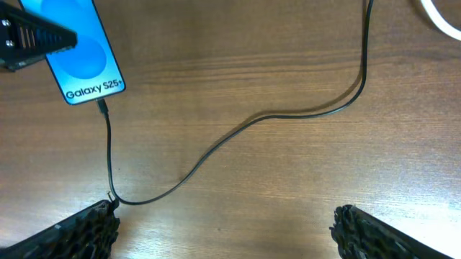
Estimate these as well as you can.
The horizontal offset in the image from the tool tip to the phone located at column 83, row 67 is 19 centimetres left.
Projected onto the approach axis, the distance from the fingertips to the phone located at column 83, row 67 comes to 24 centimetres.
